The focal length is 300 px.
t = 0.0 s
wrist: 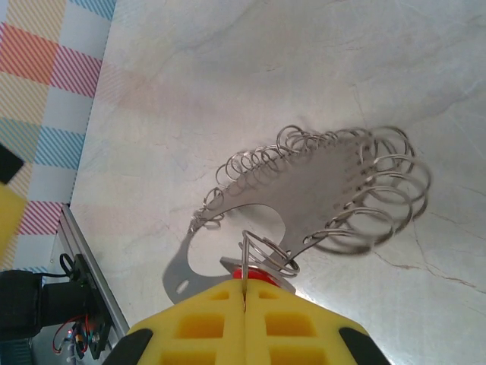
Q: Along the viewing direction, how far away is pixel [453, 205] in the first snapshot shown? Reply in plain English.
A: Estimated at 5.6 in.
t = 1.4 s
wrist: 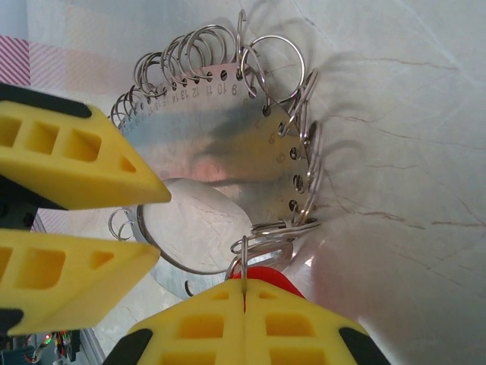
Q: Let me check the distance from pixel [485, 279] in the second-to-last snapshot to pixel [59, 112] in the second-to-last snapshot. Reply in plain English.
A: That's roughly 29.7 in.
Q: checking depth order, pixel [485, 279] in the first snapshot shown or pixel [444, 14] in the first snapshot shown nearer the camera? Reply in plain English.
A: Pixel [485, 279] in the first snapshot shown is closer.
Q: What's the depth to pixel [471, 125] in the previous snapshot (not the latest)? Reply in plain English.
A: Depth: 5.5 in.
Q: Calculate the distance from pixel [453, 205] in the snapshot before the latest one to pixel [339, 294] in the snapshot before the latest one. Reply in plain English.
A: Roughly 3.1 in.
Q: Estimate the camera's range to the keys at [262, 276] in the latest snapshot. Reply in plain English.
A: It's 3.6 in away.
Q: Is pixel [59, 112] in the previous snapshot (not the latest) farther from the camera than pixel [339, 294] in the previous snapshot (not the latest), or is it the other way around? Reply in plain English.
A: My answer is pixel [59, 112] in the previous snapshot (not the latest).
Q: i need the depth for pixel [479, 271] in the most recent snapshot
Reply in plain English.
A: Its depth is about 2.7 in.
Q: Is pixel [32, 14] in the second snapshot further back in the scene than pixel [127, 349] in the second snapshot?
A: Yes
